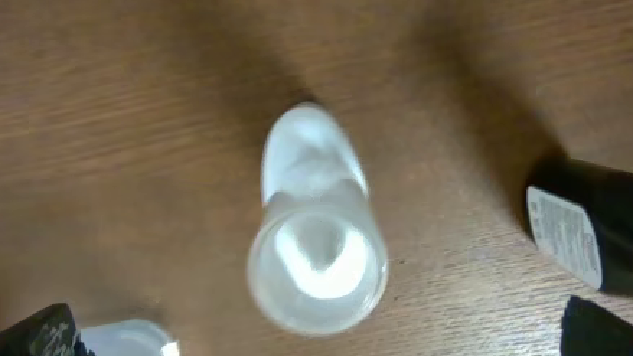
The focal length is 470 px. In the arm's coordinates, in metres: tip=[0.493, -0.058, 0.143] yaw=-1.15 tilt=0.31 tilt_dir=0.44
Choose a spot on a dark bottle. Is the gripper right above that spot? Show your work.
Dark bottle: at (612, 227)
Spot straight below the gripper: (304, 194)
Error right in the picture ≈ 0.114 m
Error up in the picture ≈ 0.002 m
Picture right, in the arm's axes = (cos(yaw), sin(yaw)) = (cos(-1.15), sin(-1.15)) = (0.408, -0.913)
Picture up, in the arm's axes = (-sin(yaw), cos(yaw)) = (0.913, 0.408)
Move = error right × picture right + error up × picture up = 0.114 × (0.408, -0.913) + 0.002 × (0.913, 0.408) = (0.048, -0.103) m
New position = tip + move = (0.493, -0.058) + (0.048, -0.103) = (0.541, -0.161) m
Length of the move = √(0.048² + (-0.103)²) = 0.114 m
Lined up (within 0.02 m)? 0.114 ≥ 0.02, so no
